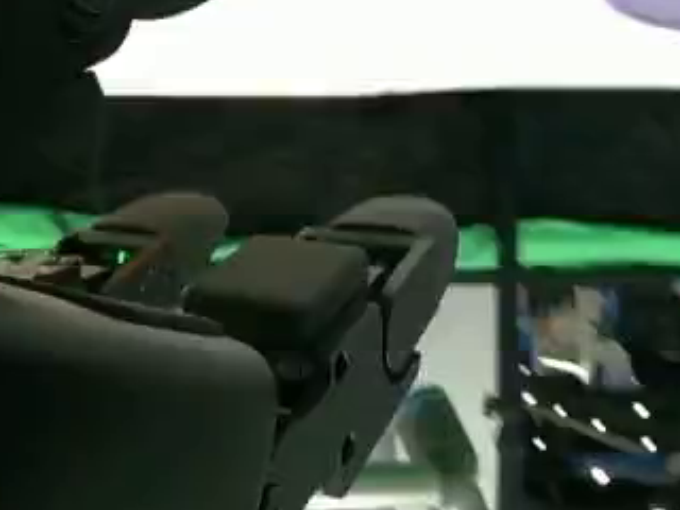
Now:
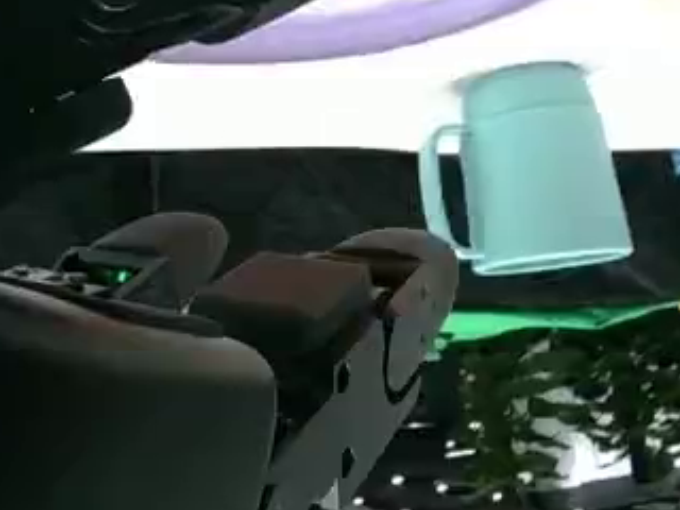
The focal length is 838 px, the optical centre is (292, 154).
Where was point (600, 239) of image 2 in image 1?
out of view
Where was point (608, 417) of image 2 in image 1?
out of view
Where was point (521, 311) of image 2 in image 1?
out of view
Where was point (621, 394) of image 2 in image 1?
out of view
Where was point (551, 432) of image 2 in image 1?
out of view
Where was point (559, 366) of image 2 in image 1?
out of view
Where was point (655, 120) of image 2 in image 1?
out of view
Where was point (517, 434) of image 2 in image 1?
out of view
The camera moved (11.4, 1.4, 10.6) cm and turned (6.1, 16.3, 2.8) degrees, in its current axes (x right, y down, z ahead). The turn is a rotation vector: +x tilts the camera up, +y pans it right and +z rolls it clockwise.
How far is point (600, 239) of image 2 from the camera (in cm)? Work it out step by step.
Same point in image 1: out of view, so can't triangulate
Depth ≈ 38.7 cm
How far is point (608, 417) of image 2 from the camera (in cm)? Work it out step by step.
Same point in image 1: out of view, so can't triangulate
Depth ≈ 397.0 cm
